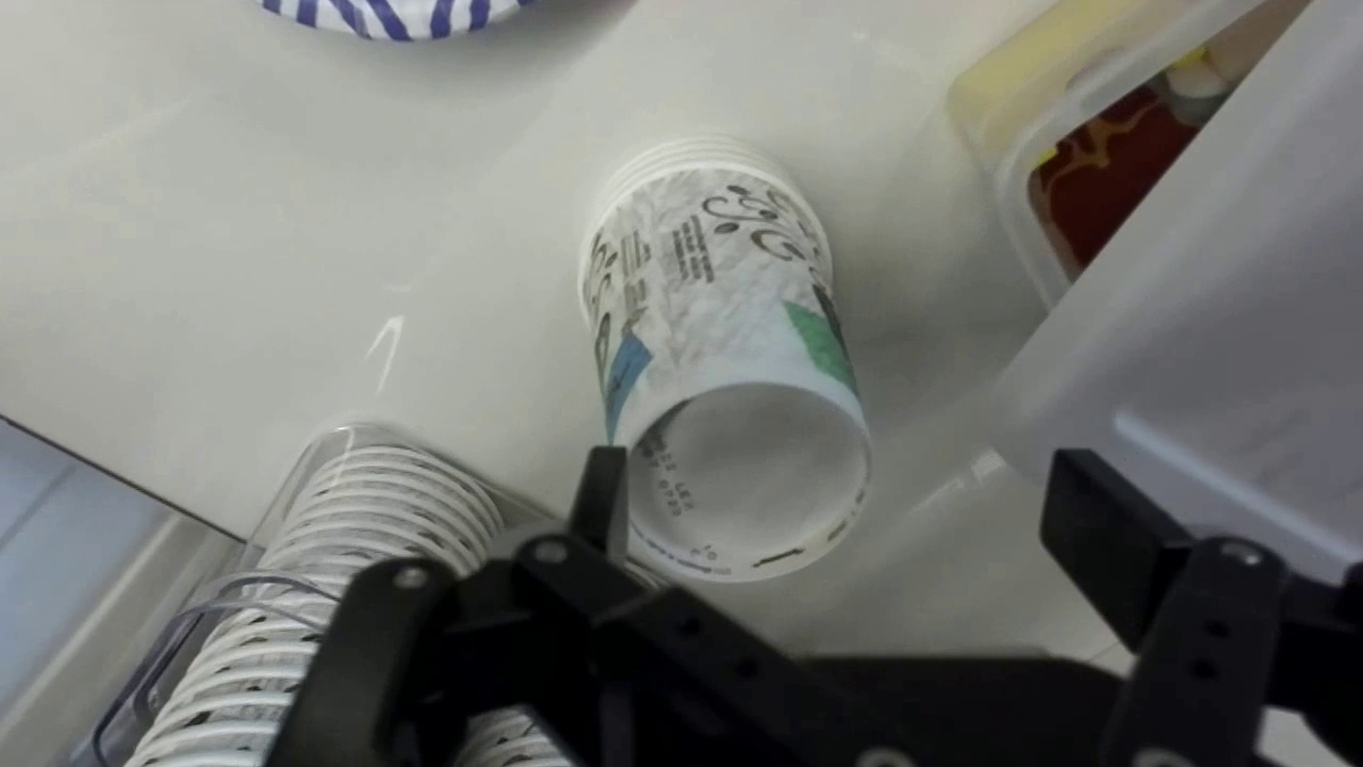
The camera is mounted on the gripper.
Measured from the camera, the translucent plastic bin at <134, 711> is 25.6 cm away.
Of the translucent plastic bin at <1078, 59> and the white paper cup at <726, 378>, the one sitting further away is the translucent plastic bin.
